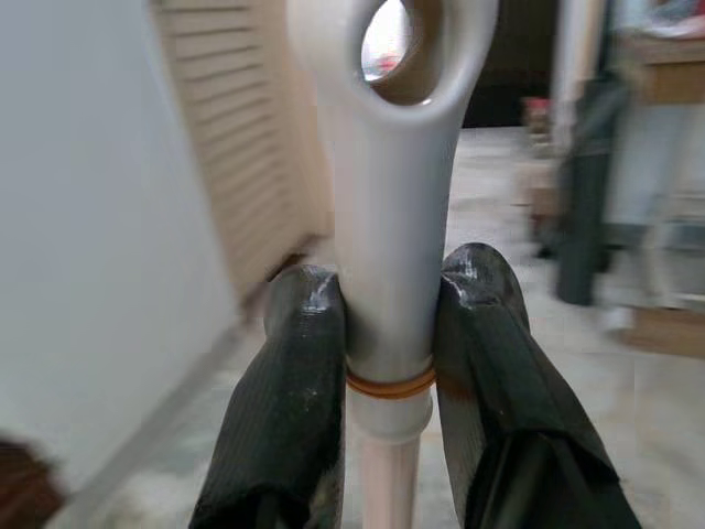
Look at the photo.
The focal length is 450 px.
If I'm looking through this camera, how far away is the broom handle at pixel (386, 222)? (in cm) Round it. The broom handle at pixel (386, 222) sits about 8 cm away.
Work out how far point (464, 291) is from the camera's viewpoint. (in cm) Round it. That's 9 cm.
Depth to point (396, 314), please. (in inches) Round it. It's about 3 in away.
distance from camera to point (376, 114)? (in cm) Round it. Approximately 6 cm.
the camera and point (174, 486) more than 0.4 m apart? Yes.
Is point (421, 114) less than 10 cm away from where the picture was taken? Yes.
